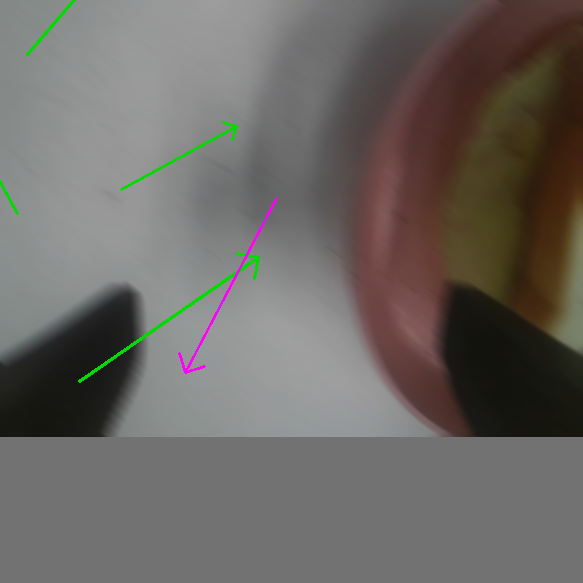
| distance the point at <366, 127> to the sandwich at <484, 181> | 49 mm |
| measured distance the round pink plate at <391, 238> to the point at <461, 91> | 66 mm |
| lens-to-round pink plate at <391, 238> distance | 195 mm |
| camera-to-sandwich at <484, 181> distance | 171 mm |
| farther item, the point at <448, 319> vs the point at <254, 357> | the point at <254, 357> |
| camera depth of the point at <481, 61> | 176 mm |
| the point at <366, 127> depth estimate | 186 mm |
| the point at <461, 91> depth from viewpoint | 181 mm |
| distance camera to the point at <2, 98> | 165 mm |
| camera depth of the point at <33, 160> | 172 mm |
